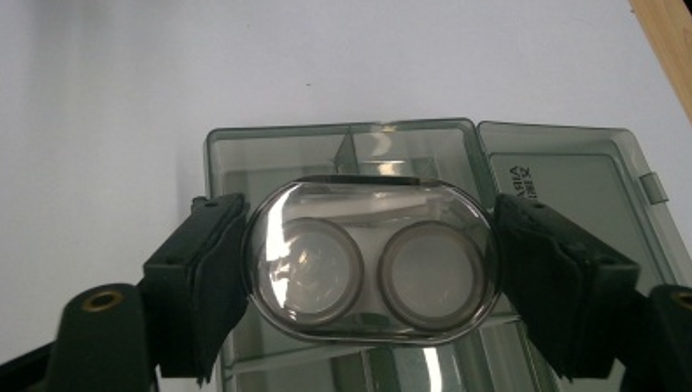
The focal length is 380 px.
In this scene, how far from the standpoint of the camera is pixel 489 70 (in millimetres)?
265

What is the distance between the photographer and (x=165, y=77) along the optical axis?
21.0cm

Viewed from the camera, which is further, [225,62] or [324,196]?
[225,62]

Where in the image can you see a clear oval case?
(368, 263)

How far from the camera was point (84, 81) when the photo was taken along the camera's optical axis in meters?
0.199

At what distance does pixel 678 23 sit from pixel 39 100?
1.660 ft

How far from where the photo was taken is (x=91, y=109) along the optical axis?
195 mm

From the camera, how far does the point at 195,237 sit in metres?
0.072

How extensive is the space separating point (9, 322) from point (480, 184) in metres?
0.222

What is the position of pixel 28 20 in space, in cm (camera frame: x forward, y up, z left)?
(20.4, 9.8, 17.5)

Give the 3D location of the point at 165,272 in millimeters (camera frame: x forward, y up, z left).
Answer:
(61, -12, 30)

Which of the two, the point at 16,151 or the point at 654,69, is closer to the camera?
the point at 16,151

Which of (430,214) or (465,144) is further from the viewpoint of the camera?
(465,144)

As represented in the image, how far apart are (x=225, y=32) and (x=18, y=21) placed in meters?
0.109

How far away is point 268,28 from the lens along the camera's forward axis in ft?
0.774

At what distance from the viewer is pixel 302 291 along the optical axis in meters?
0.075

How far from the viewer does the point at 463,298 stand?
0.250 feet
